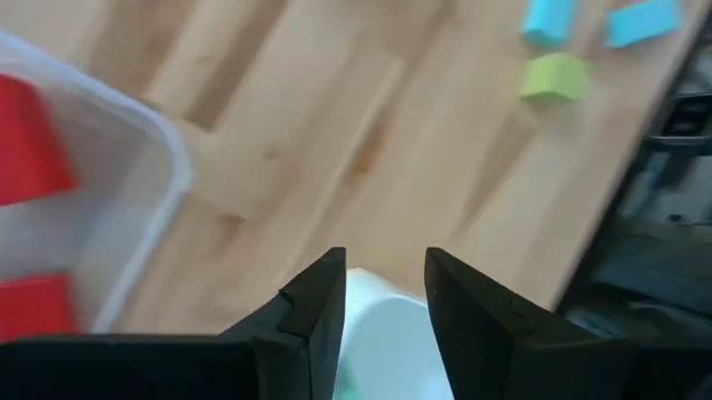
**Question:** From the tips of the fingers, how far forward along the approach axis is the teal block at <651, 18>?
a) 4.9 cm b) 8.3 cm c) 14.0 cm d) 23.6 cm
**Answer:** d)

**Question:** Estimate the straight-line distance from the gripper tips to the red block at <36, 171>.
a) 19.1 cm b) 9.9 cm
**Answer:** a)

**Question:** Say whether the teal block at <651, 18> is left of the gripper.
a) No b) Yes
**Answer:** a)

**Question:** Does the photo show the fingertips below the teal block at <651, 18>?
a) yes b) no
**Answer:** a)

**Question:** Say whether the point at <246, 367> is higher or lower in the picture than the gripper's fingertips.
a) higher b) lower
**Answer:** b)

